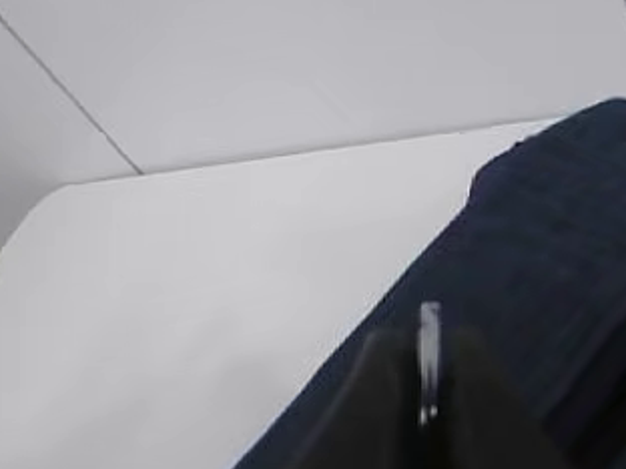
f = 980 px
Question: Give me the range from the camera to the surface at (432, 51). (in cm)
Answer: 53.5

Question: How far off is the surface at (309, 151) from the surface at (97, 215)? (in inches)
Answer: 7.3

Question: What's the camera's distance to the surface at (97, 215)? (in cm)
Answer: 74.8

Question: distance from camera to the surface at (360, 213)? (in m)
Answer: 0.574

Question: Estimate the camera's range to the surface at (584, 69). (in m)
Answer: 0.498

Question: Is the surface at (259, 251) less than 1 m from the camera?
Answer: yes

